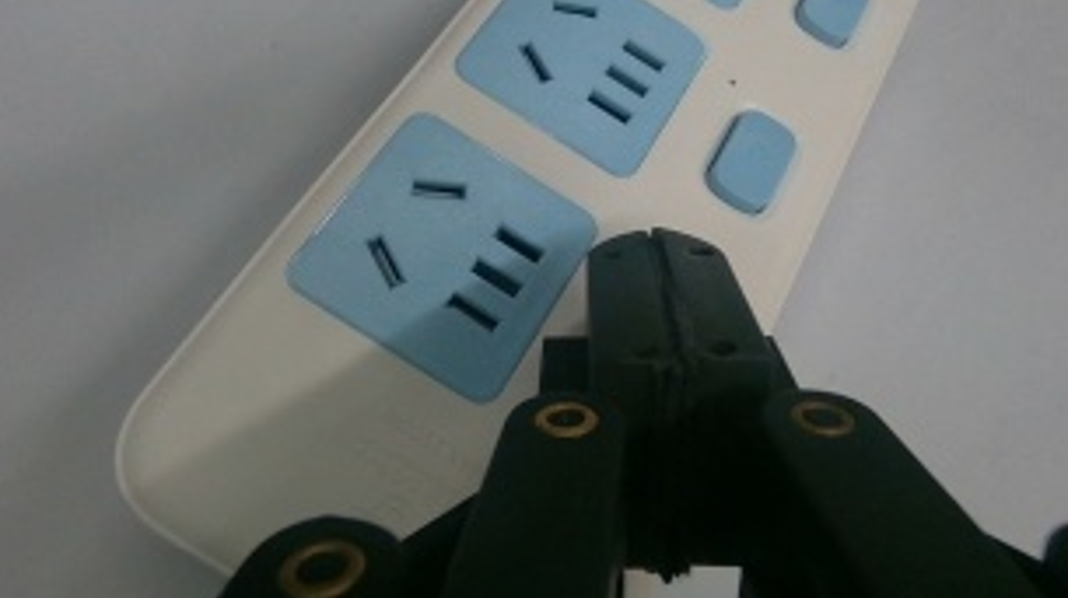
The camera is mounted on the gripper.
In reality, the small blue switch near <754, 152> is 1.1 centimeters wide.
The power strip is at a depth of 12.8 centimeters.
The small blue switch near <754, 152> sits 13.0 centimeters from the camera.
